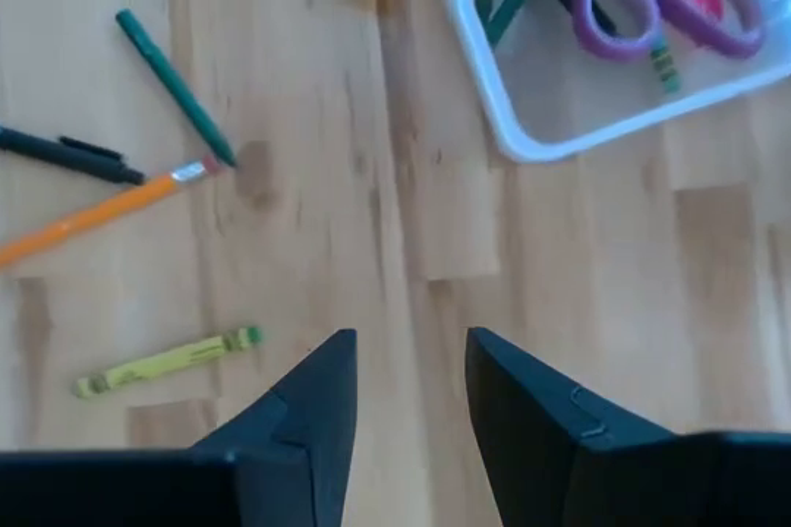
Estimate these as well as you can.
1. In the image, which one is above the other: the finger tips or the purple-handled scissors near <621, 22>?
The purple-handled scissors near <621, 22>.
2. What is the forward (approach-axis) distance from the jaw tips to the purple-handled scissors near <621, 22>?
15.9 cm.
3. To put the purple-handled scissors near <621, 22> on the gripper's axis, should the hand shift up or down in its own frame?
Up.
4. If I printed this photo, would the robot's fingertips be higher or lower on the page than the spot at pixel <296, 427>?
Higher.
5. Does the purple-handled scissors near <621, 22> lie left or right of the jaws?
Right.
